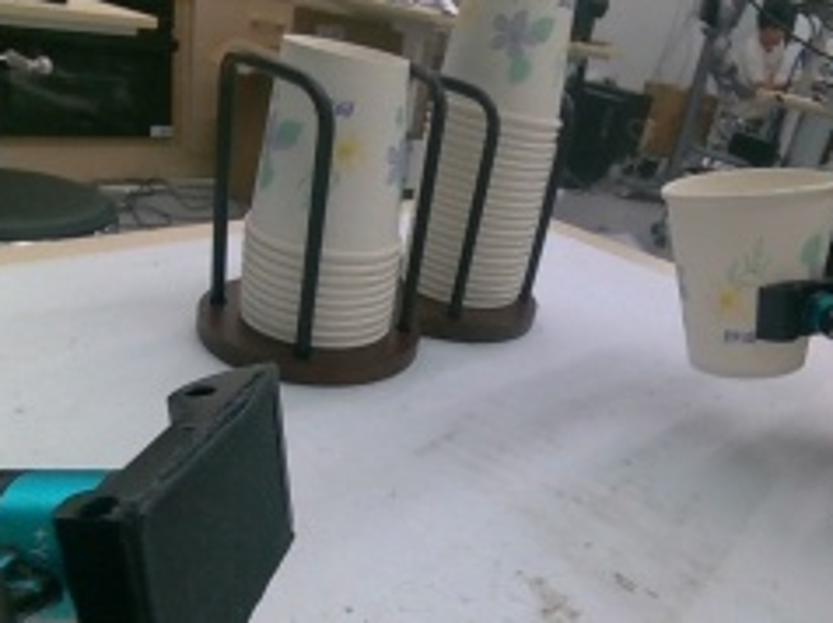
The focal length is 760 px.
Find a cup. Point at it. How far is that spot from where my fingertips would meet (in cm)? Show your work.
Where the fingertips would meet: pixel (565, 452), depth ≈ 11.4 cm
Cup: pixel (750, 218), depth ≈ 30.3 cm
Forward = object depth − fingertip depth = 30.3 − 11.4 = 18.9 cm
Right of the fingertips ≈ 9.0 cm
Down from the fingertips ≈ -8.1 cm
Total distance = √(forward² + right² + down²) = √(18.9² + 9.0² + (-8.1)²) = 22.4 cm
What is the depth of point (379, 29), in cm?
247.2
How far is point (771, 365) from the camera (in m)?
0.331
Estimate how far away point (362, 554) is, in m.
0.247
